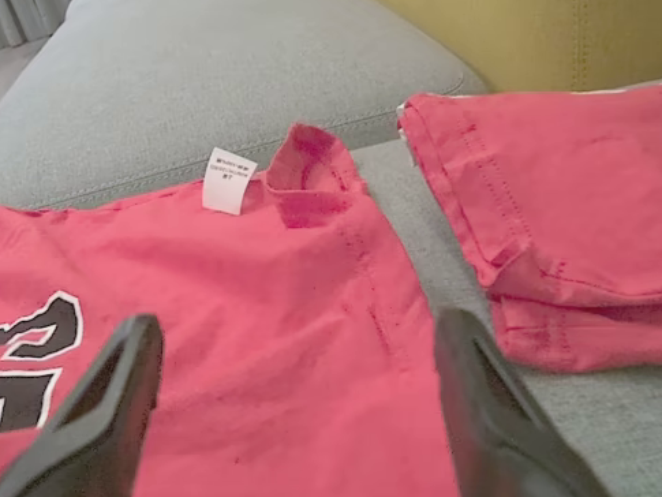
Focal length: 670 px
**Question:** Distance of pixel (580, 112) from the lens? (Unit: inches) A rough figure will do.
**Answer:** 11

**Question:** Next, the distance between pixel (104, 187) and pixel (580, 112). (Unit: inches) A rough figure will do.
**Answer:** 16

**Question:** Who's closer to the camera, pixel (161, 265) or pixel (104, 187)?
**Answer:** pixel (161, 265)

